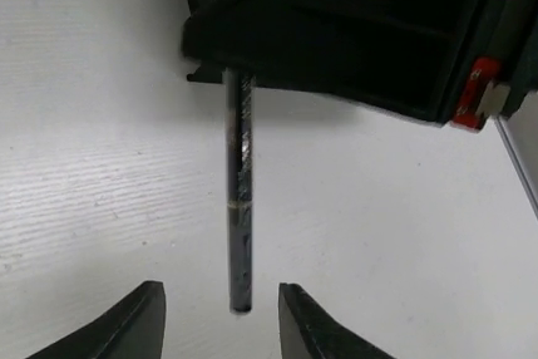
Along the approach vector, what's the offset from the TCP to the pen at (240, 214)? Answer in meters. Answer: about 0.039 meters
